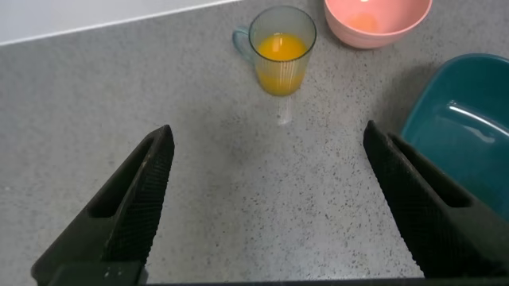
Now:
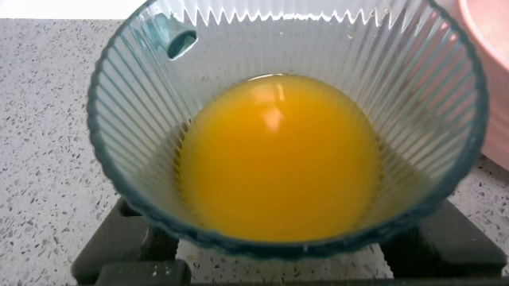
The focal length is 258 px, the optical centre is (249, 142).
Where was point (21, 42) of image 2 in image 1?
[120, 39]
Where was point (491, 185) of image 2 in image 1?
[350, 53]
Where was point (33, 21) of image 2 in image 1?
[116, 25]
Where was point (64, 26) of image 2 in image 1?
[138, 24]
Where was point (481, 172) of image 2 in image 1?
[347, 50]
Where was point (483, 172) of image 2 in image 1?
[348, 49]
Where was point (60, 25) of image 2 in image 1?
[135, 24]
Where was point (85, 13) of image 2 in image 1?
[148, 13]
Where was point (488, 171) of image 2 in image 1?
[349, 48]
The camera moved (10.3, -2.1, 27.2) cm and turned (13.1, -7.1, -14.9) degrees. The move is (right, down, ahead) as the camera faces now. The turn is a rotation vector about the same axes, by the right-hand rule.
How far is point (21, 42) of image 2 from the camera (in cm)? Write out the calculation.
Same point in image 1: (120, 39)
Lens distortion: small
With the camera's turn undone = (120, 39) rotated by (-13.1, 7.1, 14.9) degrees = (185, 83)
Shift in x = 185 - 21 = 164 px
Pixels from centre = 185 - 249 = -64 px
Depth = (focal length * move right - pixels from centre * move ahead) / shift = (258 * 10.3 - (-64) * 27.2) / 164 = (2657.4 - (-1740.8)) / 164 = 4398.2 / 164 = 26.8 cm
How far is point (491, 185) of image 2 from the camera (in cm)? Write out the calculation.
Same point in image 1: (350, 53)
Lens distortion: small
With the camera's turn undone = (350, 53) rotated by (-13.1, 7.1, 14.9) degrees = (396, 144)
Shift in x = 396 - 491 = -95 px
Pixels from centre = 396 - 249 = 147 px
Depth = (focal length * move right - pixels from centre * move ahead) / shift = (258 * 10.3 - 147 * 27.2) / (-95) = (2657.4 - 3998.4) / (-95) = -1341 / (-95) = 14.1 cm
